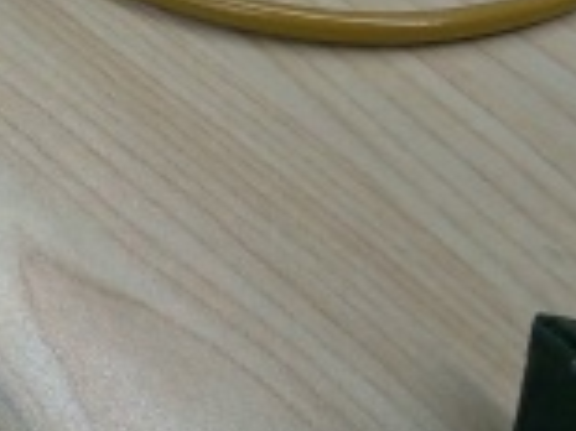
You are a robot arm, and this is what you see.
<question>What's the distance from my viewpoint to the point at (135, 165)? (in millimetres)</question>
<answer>127 mm.</answer>
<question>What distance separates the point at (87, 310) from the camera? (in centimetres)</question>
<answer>11.1 cm.</answer>
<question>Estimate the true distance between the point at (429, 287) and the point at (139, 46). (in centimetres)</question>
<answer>6.4 cm.</answer>
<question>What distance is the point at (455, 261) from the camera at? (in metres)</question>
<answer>0.127 m.</answer>
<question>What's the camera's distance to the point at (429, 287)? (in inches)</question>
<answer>4.9 in.</answer>
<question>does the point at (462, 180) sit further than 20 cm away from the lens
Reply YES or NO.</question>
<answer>NO.</answer>
